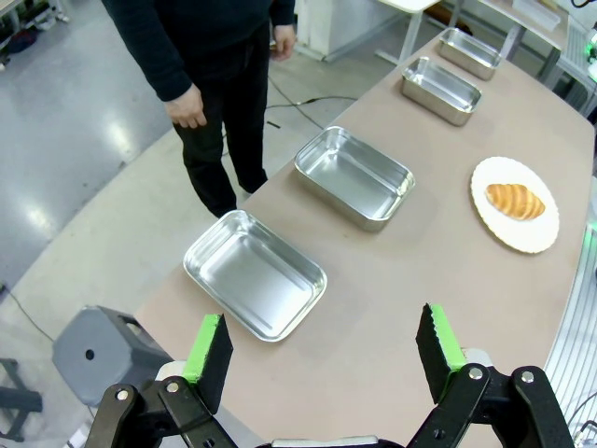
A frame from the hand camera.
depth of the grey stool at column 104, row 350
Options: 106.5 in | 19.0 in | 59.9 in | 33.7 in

33.7 in

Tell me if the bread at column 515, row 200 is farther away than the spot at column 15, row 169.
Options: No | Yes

No

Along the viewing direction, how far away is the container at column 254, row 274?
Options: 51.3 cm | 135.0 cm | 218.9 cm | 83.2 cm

51.3 cm

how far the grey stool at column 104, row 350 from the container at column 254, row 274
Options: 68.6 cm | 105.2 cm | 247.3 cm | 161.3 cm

68.6 cm

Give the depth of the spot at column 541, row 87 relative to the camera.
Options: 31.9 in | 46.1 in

31.9 in

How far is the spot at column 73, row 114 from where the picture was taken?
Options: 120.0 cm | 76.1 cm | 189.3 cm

189.3 cm

